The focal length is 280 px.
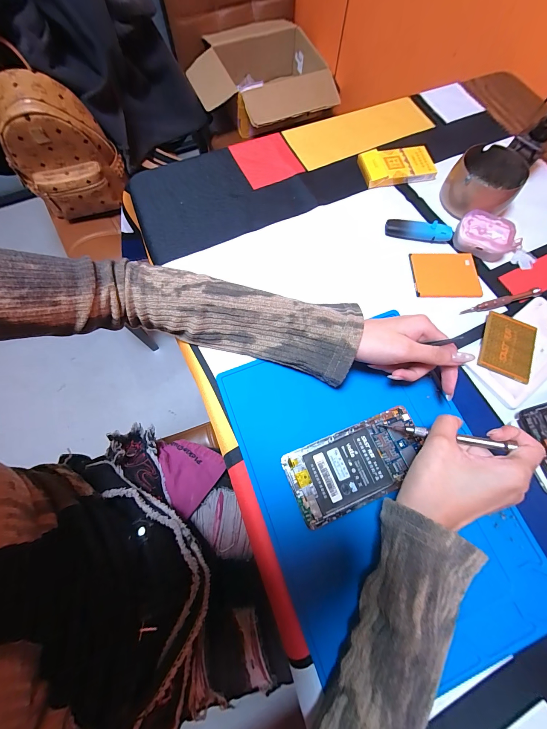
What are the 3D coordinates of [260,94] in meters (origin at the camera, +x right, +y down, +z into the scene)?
(-0.035, -0.758, 0.770)

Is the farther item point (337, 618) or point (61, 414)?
point (61, 414)

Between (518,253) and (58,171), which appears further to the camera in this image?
(58,171)

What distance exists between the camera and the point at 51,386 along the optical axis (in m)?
1.088

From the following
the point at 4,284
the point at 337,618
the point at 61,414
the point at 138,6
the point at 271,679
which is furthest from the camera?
the point at 61,414

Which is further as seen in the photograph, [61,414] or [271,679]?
[61,414]

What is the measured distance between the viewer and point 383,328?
0.852 feet

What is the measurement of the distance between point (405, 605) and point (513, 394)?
0.240 metres

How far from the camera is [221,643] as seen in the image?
364 mm

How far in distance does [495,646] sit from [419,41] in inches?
62.06

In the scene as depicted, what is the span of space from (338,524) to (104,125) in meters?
0.942

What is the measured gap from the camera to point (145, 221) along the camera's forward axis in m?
0.375

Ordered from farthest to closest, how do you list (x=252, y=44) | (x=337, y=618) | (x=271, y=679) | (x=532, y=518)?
(x=252, y=44) > (x=271, y=679) > (x=532, y=518) > (x=337, y=618)

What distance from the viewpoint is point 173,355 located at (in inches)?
43.84

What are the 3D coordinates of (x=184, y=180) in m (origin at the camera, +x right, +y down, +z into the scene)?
(-0.131, -0.269, 0.402)

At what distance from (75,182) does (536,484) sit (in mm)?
988

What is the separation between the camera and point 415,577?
0.642 ft

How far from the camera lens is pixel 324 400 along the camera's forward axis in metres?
0.298

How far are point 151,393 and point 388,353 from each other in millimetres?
1015

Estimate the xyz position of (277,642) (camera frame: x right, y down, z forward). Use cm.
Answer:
(0.6, 35.8, 35.4)

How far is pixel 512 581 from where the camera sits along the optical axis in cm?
24.8

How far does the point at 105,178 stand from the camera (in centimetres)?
66.6

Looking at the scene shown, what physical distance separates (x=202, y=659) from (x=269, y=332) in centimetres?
43.4
